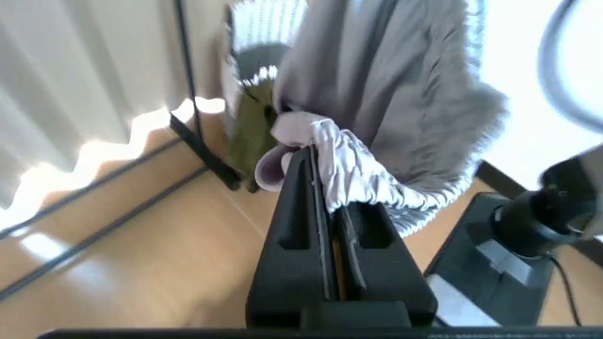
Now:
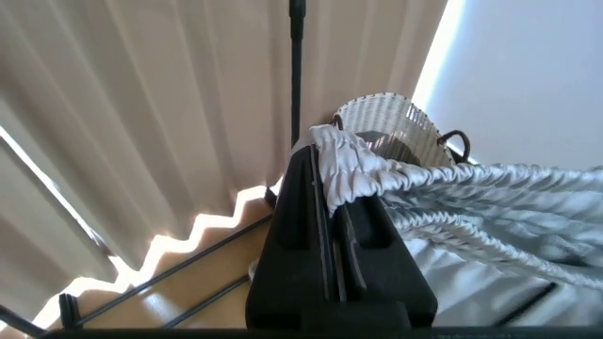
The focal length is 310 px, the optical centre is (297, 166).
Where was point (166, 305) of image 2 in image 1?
[52, 243]
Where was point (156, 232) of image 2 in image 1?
[29, 164]
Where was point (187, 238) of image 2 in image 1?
[71, 170]
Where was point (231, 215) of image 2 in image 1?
[126, 141]
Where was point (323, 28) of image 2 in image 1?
out of view
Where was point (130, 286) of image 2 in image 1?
[1, 228]
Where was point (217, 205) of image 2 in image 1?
[108, 132]
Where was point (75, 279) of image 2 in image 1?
out of view
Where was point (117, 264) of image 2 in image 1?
out of view
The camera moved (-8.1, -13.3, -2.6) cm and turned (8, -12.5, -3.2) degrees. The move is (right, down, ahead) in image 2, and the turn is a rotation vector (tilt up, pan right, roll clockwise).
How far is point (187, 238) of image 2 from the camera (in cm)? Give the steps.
Match in image 1: (71, 170)
Lens distortion: small
Without the rotation = (71, 170) rotated by (-8, 12.5, 3.2) degrees = (159, 201)
Parallax in y = 201 - 238 = -37 px
Pixels from centre = 201 - 166 = 35 px
Depth = (focal length * move down - pixels from centre * move ahead) / parallax = (310 * (-13.3) - 35 * (-2.6)) / (-37) = (-4123 - (-91)) / (-37) = -4032 / (-37) = 109.0 cm
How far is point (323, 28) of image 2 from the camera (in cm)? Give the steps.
Match in image 1: out of view, so can't triangulate
Depth: about 89.4 cm
